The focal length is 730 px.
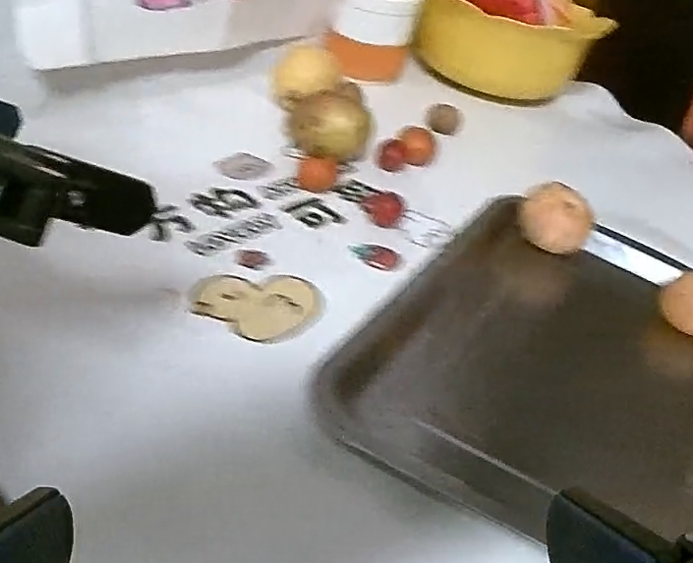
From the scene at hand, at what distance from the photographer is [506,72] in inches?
26.84

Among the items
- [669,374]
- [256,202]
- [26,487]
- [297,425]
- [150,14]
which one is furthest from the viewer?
[150,14]

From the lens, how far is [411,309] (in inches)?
16.43

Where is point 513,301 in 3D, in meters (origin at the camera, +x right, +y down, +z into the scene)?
(0.102, 0.011, 0.444)

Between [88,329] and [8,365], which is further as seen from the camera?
[88,329]

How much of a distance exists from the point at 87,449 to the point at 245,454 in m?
0.069

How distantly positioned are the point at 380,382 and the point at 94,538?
0.162 metres

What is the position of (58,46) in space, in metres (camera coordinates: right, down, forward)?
(-0.206, -0.172, 0.485)

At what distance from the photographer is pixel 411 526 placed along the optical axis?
300 mm

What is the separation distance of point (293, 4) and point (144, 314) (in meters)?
0.386

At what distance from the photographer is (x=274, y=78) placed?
594mm

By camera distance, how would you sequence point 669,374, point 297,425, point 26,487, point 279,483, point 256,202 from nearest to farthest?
point 26,487
point 279,483
point 297,425
point 669,374
point 256,202

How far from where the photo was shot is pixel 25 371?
0.325m

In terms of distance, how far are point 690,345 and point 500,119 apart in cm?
32.3

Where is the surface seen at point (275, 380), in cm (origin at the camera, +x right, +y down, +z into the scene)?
(-3.4, 4.8, 35.5)

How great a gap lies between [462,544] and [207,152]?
0.343 m

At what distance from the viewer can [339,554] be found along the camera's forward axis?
0.929 ft

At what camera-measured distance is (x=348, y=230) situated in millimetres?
477

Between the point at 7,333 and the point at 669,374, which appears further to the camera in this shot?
the point at 669,374

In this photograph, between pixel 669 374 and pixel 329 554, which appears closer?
pixel 329 554

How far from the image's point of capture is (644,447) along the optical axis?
356mm

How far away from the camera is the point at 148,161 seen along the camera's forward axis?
498 mm

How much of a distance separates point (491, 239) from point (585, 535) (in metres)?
0.396
